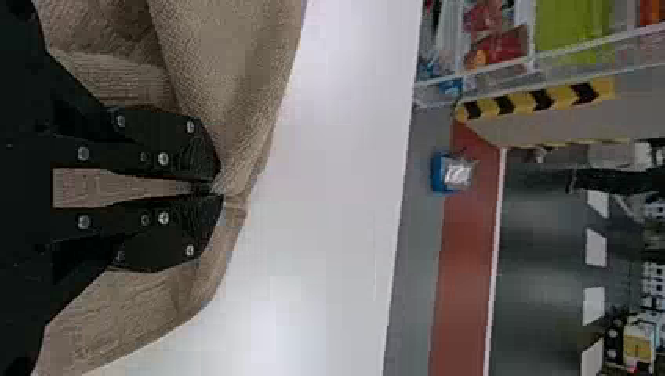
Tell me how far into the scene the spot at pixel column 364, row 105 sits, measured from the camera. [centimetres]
35.1 centimetres
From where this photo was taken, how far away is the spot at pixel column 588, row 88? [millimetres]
1655 millimetres
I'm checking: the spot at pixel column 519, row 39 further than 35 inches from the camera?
Yes
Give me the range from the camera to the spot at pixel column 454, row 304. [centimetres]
223.1 centimetres
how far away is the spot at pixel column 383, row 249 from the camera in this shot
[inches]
14.5 inches
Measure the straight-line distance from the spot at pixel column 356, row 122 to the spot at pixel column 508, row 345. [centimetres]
328.2 centimetres
